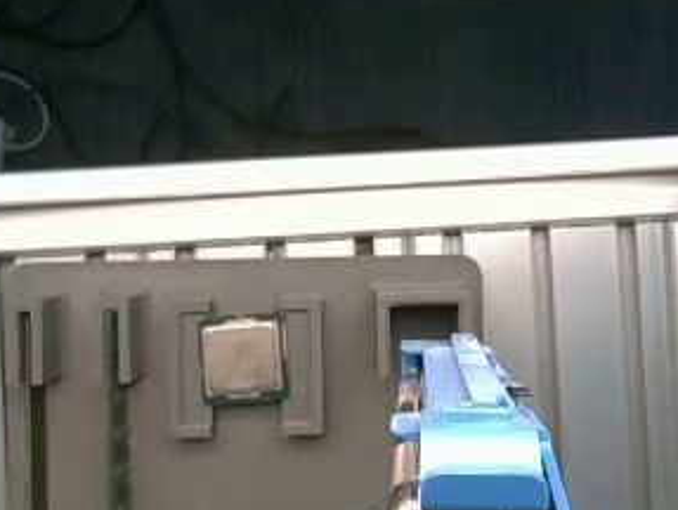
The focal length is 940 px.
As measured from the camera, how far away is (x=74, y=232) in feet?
1.407

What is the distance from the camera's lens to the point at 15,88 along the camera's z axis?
1261 millimetres

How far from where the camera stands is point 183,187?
0.427 m

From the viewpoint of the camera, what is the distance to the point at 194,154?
1.255 metres

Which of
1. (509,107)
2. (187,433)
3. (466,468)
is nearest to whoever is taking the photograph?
(466,468)

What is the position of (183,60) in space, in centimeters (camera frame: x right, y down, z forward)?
(-20.5, -26.0, 125.3)

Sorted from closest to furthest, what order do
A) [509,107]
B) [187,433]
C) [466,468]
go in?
[466,468]
[187,433]
[509,107]

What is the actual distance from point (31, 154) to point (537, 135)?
2.205 feet

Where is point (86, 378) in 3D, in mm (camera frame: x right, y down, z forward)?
(-109, 53, 419)

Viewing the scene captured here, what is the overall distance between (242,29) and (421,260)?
35.59 inches

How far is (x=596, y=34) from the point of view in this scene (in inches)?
48.89

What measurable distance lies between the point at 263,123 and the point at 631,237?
0.879 meters

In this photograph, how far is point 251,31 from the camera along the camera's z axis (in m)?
1.250

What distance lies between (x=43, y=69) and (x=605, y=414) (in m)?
1.033

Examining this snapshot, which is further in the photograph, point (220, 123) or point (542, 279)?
point (220, 123)

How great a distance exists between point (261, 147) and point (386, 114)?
172 millimetres

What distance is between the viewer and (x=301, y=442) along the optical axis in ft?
1.365

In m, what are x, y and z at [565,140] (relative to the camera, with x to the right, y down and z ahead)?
(0.309, -0.156, 1.248)

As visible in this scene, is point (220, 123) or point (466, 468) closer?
point (466, 468)

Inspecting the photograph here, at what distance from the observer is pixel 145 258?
428 mm

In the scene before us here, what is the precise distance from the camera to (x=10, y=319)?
401 mm

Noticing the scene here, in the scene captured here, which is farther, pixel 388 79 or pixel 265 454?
pixel 388 79

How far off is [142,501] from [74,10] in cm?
97.9
